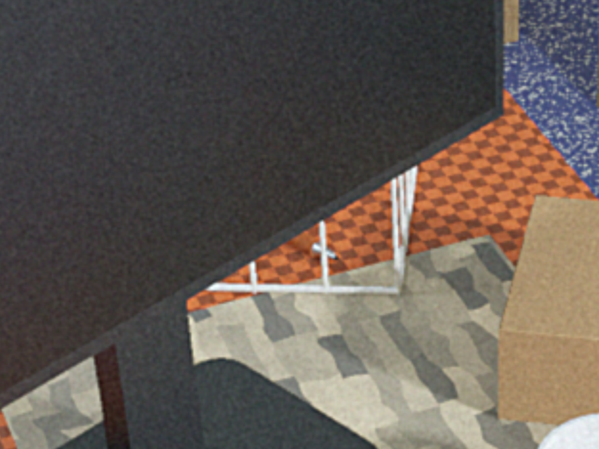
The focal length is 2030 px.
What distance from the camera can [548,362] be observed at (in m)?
1.287

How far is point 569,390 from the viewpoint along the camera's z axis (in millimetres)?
1296

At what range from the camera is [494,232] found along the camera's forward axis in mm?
1502

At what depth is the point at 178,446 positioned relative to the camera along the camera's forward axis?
4.183 ft

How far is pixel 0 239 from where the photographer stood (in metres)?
1.091

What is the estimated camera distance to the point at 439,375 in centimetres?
136.6

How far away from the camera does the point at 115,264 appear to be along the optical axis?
1158 millimetres

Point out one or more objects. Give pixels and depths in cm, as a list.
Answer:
- box (575,310): 129.3 cm
- monitor (33,165): 108.6 cm

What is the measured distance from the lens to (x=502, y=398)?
4.308ft
